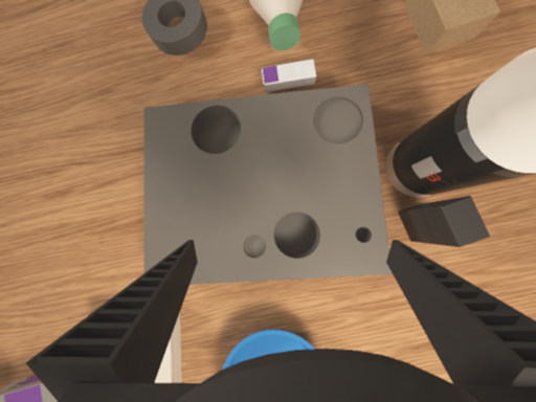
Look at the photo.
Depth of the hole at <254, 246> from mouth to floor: 0.5 cm
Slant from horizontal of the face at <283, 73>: 0 degrees
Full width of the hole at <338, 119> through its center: 4.5 cm
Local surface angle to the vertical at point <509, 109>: 27 degrees
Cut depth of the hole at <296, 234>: 2.4 cm
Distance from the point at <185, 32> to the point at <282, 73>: 11.6 cm
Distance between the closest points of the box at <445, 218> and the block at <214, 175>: 2.7 cm
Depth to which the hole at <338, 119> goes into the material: 0.4 cm
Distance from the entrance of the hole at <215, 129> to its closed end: 2.0 cm
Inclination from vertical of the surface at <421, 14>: 0 degrees
